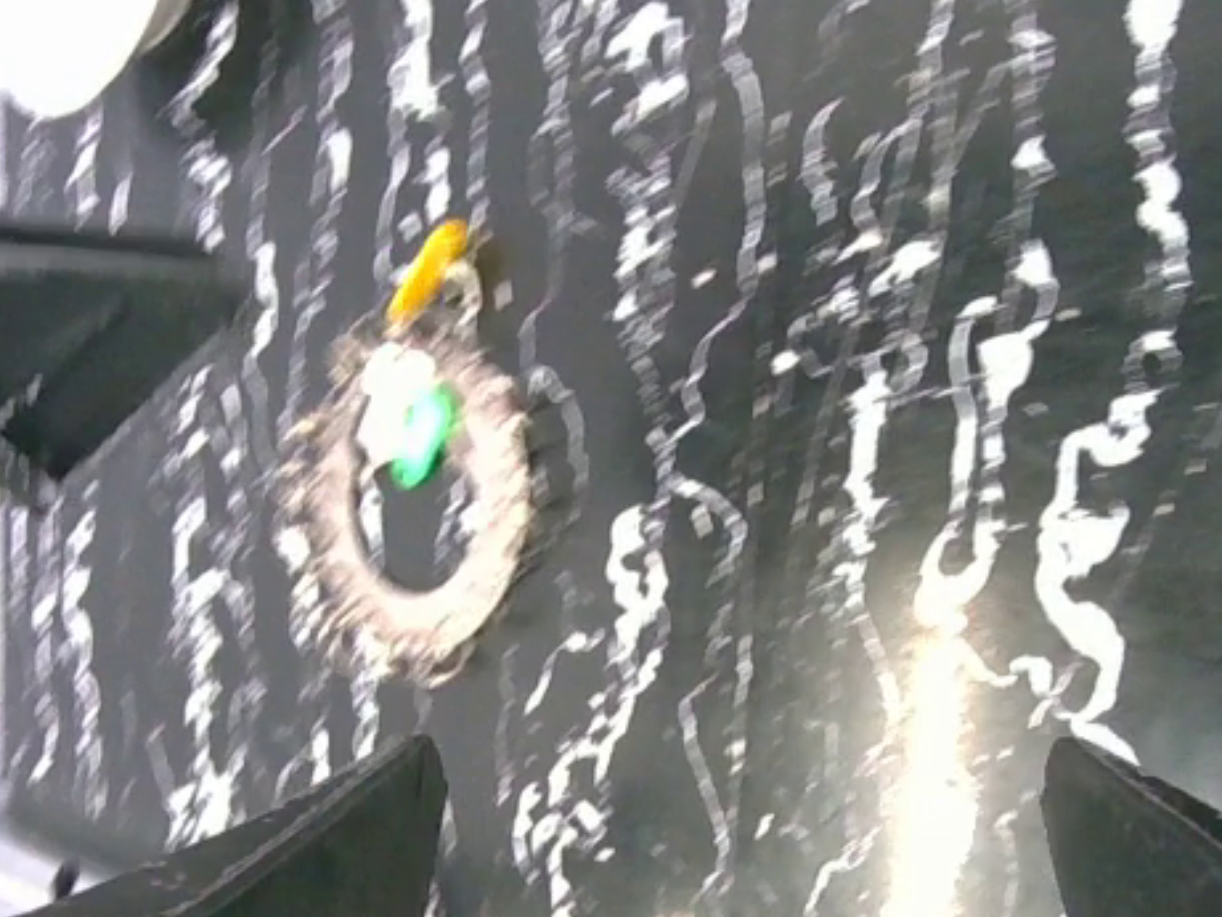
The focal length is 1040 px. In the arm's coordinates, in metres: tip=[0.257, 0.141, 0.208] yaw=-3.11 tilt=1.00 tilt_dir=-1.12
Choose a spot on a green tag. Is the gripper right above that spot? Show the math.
Green tag: pixel (417, 435)
Going straight down, the gripper lands at: (1097, 682)
Error right in the image ≈ -0.292 m
Error up in the image ≈ 0.105 m
Image right, in the arm's axes = (cos(yaw), sin(yaw)) = (cos(-3.11), sin(-3.11)) = (-1.000, -0.032)
Image up, in the arm's axes = (-sin(yaw), cos(yaw)) = (0.032, -1.000)
Move = error right × image right + error up × image up = -0.292 × (-1.000, -0.032) + 0.105 × (0.032, -1.000) = (0.295, -0.096) m
Target = tip + move = (0.257, 0.141) + (0.295, -0.096) = (0.552, 0.045) m
Length of the move = √(0.295² + (-0.096)²) = 0.310 m
Lined up (within 0.02 m)? 0.310 ≥ 0.02, so no
